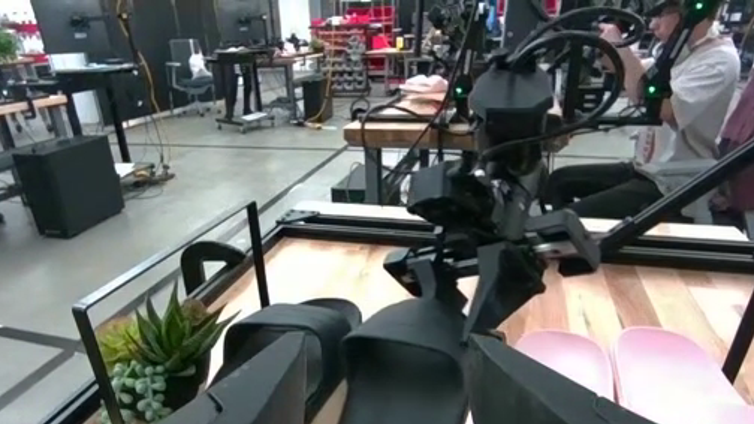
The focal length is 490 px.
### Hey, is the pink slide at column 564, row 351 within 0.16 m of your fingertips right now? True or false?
False

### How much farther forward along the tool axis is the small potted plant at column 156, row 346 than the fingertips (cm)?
Around 26.4 cm to go.

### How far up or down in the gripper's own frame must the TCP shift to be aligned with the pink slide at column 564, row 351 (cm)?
It's 13.3 cm down.

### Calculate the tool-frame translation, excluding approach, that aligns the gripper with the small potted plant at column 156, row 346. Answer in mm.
Move 174 mm left and 141 mm down.

